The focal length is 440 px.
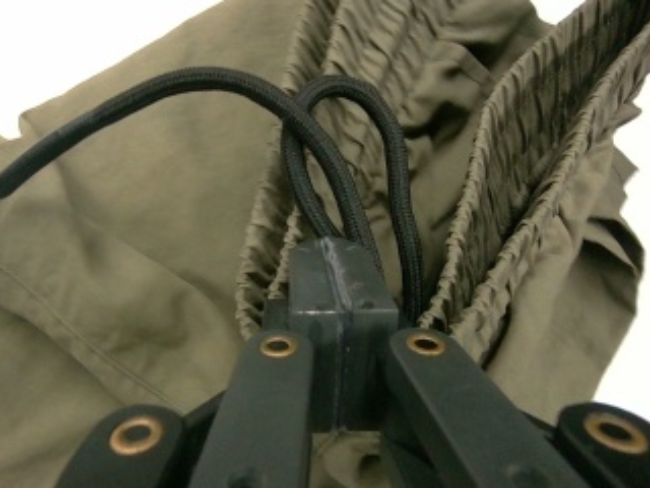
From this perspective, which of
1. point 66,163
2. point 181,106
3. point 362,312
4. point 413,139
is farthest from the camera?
point 413,139

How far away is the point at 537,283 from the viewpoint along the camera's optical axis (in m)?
0.189

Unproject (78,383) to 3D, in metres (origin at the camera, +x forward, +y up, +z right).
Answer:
(0.146, -0.048, -0.086)

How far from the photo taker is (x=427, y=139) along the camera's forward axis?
23.6 centimetres

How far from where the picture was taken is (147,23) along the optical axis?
216mm

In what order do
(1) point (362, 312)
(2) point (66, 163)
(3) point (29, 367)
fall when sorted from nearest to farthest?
(1) point (362, 312) < (3) point (29, 367) < (2) point (66, 163)

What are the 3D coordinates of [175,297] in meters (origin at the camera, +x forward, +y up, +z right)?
(0.165, -0.021, -0.057)

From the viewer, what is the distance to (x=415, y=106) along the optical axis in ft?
0.760

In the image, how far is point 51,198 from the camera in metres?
0.160

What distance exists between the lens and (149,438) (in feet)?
0.180

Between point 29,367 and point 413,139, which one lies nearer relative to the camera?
point 29,367

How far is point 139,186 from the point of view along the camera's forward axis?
18.1 centimetres

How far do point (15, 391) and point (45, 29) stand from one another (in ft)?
0.541

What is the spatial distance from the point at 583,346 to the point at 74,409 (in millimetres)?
214

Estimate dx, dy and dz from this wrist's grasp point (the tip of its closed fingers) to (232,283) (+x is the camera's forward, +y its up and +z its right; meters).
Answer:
(0.063, -0.009, -0.038)

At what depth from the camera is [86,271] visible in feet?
0.505

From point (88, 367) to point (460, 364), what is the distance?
0.428 feet

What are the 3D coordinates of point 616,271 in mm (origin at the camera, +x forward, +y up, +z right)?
(226, -13, 141)

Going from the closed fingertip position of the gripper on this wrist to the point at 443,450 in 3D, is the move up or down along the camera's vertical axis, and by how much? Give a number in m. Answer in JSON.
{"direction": "down", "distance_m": 0.018}

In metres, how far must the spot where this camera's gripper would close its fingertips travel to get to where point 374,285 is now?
0.028

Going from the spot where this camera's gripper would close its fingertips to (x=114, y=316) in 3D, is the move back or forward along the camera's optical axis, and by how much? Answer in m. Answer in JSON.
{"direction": "forward", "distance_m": 0.038}

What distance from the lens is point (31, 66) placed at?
0.188m

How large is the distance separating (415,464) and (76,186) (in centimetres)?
16.5

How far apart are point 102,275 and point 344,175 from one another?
101 mm

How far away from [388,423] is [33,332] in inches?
5.24

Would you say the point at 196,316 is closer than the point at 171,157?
Yes

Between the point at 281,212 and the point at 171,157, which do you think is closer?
the point at 281,212
